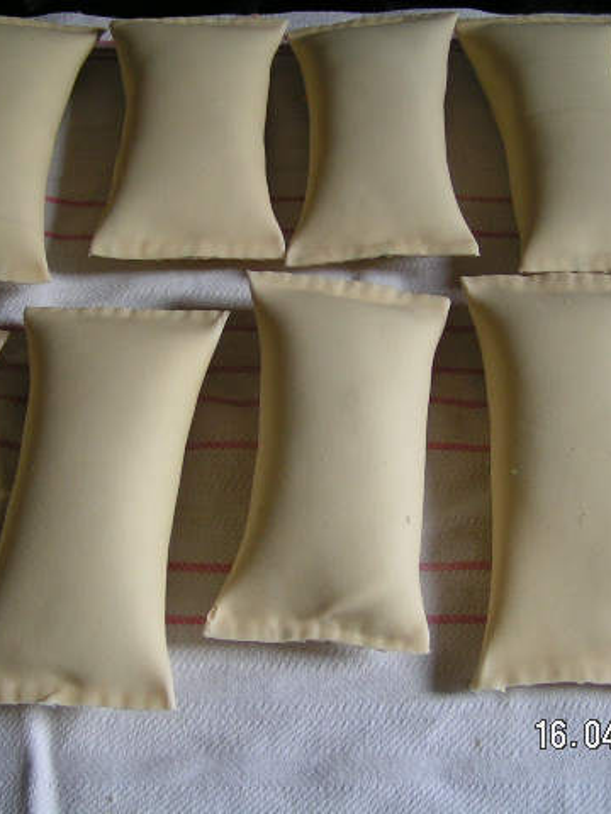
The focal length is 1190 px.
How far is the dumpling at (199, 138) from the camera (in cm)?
56.4
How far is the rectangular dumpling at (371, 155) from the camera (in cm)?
56.4
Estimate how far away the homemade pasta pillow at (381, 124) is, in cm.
56.4
